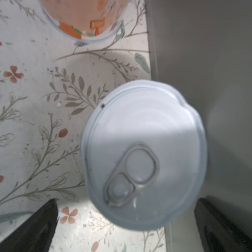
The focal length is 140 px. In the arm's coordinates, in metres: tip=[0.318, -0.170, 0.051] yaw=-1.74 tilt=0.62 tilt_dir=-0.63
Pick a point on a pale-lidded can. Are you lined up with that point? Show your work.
Pale-lidded can: at (143, 152)
Spot straight below the gripper: (125, 208)
Error right in the picture ≈ 0.003 m
Error up in the picture ≈ 0.036 m
Picture right, in the arm's axes = (cos(yaw), sin(yaw)) = (cos(-1.74), sin(-1.74)) = (-0.168, -0.986)
Picture up, in the arm's axes = (-sin(yaw), cos(yaw)) = (0.986, -0.168)
Move = error right · picture right + error up · picture up = 0.003 · (-0.168, -0.986) + 0.036 · (0.986, -0.168) = (0.035, -0.009) m
Target = tip + move = (0.318, -0.170) + (0.035, -0.009) = (0.353, -0.179) m
Length of the move = √(0.035² + (-0.009)²) = 0.036 m
Lined up (within 0.02 m)? 0.036 ≥ 0.02, so no
